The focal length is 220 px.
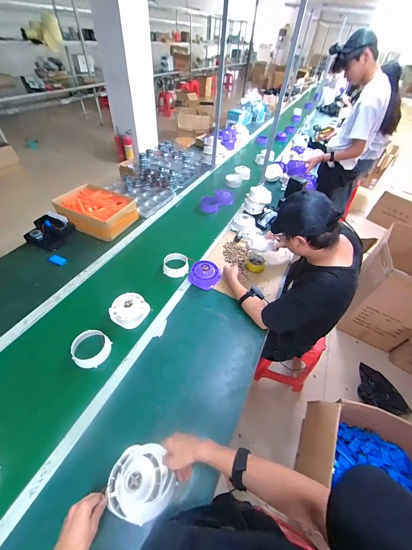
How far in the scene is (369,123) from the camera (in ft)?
4.52

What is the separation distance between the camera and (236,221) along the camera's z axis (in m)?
1.33

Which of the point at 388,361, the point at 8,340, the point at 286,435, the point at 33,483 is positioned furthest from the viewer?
the point at 388,361

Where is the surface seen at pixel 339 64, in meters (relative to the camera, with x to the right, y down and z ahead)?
(0.820, -1.291, 1.374)

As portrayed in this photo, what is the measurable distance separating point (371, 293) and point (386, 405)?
67.3 centimetres

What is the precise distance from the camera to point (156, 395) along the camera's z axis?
2.507 feet

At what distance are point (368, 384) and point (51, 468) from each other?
165.7 centimetres

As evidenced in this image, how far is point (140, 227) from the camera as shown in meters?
1.30

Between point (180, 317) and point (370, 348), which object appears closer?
point (180, 317)

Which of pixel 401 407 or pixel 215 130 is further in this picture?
pixel 215 130

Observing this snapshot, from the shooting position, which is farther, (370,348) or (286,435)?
(370,348)

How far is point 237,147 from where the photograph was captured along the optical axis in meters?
2.12

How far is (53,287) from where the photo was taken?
3.639 ft

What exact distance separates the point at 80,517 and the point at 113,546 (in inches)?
7.30

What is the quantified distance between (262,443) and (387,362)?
40.63 inches

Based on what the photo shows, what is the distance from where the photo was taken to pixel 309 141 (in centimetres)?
224.6

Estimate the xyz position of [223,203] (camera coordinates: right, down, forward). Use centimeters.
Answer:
(11.5, -47.0, 146.6)

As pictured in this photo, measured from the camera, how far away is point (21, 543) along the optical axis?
0.52 m

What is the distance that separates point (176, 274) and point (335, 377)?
1.28 metres

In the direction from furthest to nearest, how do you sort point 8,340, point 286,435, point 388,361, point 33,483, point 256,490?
point 388,361
point 286,435
point 8,340
point 33,483
point 256,490

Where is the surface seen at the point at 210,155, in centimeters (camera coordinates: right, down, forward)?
(3.8, -95.3, 178.9)

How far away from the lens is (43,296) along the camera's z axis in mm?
1087

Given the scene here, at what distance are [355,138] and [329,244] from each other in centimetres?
118.6
